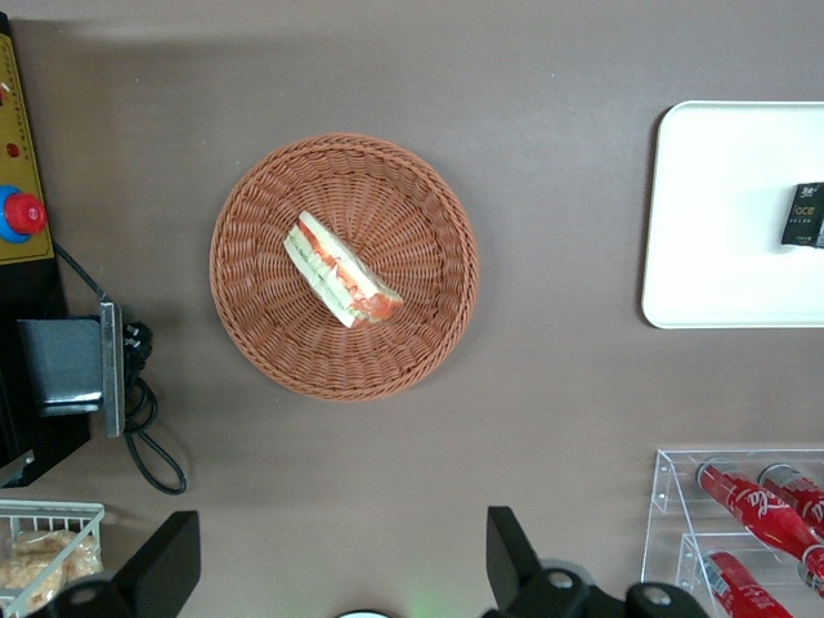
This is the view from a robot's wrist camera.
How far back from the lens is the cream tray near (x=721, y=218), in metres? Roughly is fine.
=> 0.60 metres
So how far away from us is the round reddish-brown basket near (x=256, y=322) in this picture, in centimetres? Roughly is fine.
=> 58 centimetres
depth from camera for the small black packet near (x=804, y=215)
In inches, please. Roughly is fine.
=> 23 inches
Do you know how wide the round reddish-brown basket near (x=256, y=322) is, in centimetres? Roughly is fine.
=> 30 centimetres
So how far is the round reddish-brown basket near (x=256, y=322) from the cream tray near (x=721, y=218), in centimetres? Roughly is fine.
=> 57 centimetres
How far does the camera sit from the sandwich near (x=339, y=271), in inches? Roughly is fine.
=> 20 inches
